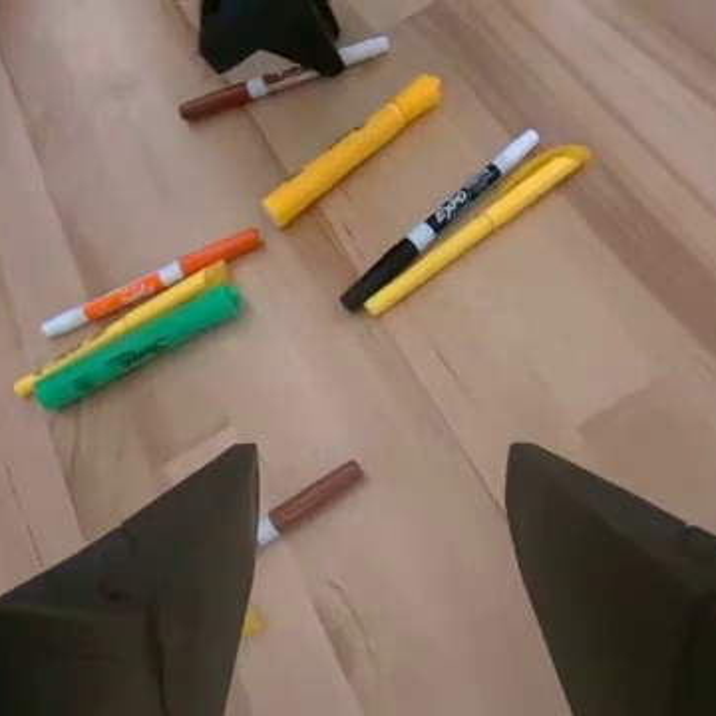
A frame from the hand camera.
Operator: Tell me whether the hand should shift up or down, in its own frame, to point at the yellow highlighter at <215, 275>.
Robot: To aim directly at the yellow highlighter at <215, 275>, the end effector must shift, in its own frame, down.
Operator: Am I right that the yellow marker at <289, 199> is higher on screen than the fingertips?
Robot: Yes.
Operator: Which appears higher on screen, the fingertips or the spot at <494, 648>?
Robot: The fingertips are higher in the picture.
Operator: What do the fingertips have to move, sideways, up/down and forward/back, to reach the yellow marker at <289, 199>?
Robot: 3.2 cm to the left, 1.5 cm up and 26.4 cm forward in the hand's frame.
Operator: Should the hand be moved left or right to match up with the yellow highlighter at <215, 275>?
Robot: That's left.
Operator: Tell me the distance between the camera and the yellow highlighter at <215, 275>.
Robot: Approximately 35.2 cm.
